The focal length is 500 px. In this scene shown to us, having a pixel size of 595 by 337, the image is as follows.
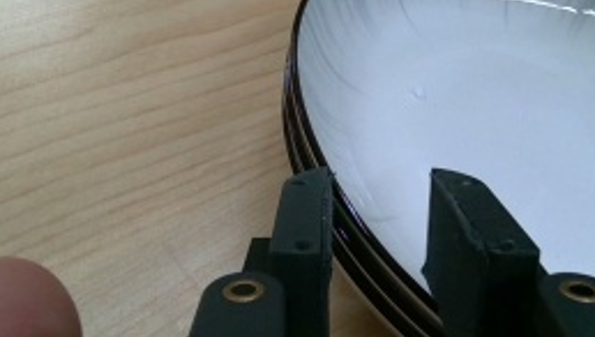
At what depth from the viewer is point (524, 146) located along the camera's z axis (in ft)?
0.568

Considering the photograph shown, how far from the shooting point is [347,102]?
159mm

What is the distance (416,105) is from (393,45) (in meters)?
0.024

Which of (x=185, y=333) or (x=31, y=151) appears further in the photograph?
(x=31, y=151)

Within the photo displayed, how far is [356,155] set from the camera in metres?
0.148

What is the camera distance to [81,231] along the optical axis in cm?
14.4

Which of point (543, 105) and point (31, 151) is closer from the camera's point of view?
point (31, 151)

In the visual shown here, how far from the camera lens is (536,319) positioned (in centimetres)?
6.7

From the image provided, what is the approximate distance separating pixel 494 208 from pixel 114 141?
0.122 metres

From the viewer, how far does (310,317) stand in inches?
2.89

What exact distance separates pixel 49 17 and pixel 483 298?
18.0cm

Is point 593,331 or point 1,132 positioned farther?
point 1,132

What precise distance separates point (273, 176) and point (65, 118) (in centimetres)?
6.8

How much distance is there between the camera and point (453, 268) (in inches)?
3.19

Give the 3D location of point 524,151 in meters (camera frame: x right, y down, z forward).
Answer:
(0.081, -0.006, 0.172)

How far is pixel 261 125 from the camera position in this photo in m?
0.178

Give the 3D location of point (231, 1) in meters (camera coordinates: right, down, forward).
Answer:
(-0.027, -0.070, 0.214)

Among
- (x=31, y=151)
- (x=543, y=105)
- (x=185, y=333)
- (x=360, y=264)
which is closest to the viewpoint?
(x=360, y=264)

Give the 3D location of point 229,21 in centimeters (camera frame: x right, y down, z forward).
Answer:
(-2.7, -5.9, 20.6)

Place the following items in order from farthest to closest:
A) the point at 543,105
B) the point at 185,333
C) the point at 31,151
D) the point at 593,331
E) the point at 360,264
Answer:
1. the point at 543,105
2. the point at 31,151
3. the point at 185,333
4. the point at 360,264
5. the point at 593,331

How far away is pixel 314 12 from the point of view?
0.151m

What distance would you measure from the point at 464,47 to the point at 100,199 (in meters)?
0.140

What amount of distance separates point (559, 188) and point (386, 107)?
66mm
